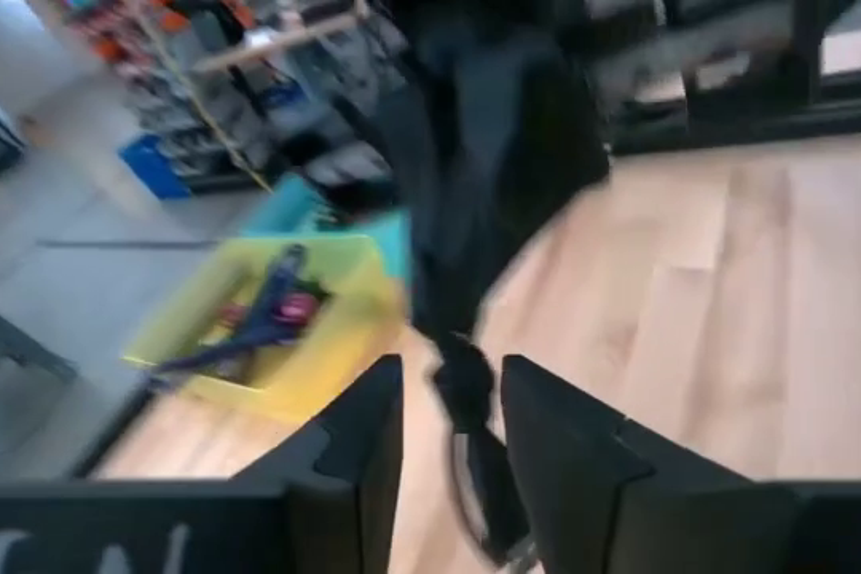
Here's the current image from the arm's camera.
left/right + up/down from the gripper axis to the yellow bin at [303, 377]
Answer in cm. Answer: 9.9 cm left and 15.8 cm down
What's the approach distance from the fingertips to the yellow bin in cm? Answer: 28.3 cm
